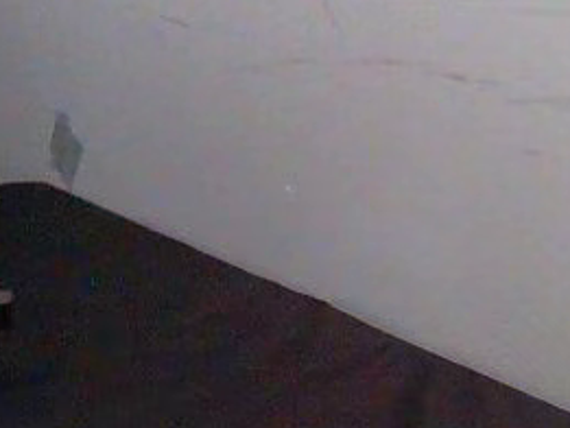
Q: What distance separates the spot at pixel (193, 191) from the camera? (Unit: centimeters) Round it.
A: Somewhere near 72 centimeters.
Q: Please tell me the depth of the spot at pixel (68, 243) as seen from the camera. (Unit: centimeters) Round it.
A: I'd say 75 centimeters.
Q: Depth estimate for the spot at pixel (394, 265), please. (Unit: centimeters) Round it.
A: 56 centimeters or so.
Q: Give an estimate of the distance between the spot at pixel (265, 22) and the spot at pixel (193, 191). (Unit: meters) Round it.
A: 0.18 meters or so.
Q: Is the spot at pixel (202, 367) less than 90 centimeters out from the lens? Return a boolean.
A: True
